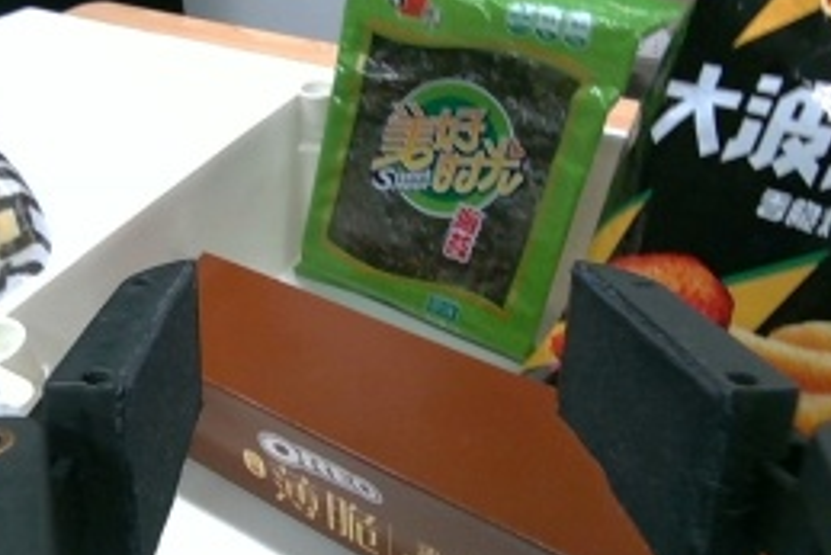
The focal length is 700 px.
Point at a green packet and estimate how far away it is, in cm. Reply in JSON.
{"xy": [492, 43], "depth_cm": 24.0}
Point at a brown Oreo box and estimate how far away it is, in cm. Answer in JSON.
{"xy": [402, 444], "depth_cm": 18.2}
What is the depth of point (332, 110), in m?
0.279
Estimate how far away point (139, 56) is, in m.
0.545
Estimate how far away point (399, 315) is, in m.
0.292
